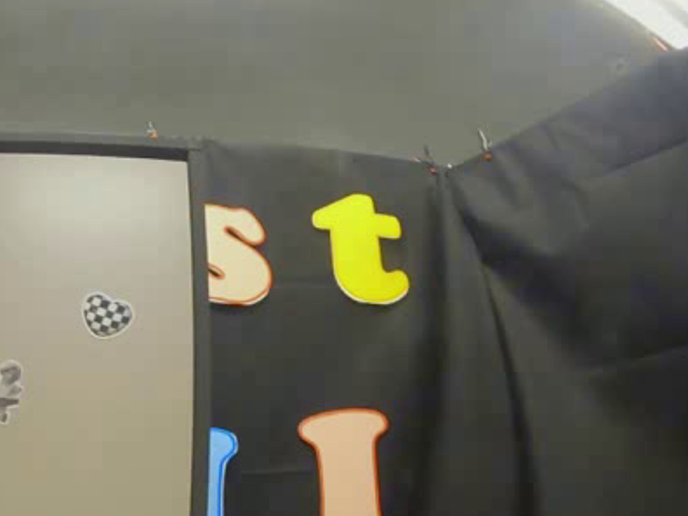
**Question:** Next: the surface at column 464, row 113 or the surface at column 336, row 247, which is closer to the camera? Return JSON.
**Answer:** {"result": "surface at column 336, row 247"}

**Question:** please estimate depth for the surface at column 278, row 435
[cm] Return JSON.
**Answer:** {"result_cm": 92.0}

**Question:** So how far away from us is the surface at column 416, row 369 in this picture, in cm? Return JSON.
**Answer:** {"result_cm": 109.1}

**Question:** Is it the surface at column 473, row 275 or the surface at column 18, row 195 that's closer to the camera? Return JSON.
**Answer:** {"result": "surface at column 18, row 195"}

**Question:** Range to the surface at column 132, row 157, in cm? Return JSON.
**Answer:** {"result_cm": 58.3}

**Question:** Between the surface at column 464, row 113 and the surface at column 473, row 275, how far is it, in cm? Return JSON.
**Answer:** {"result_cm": 162.3}

**Question:** Can you estimate how far the surface at column 132, row 157 is from the surface at column 336, row 247, in cm? Return JSON.
**Answer:** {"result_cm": 61.8}

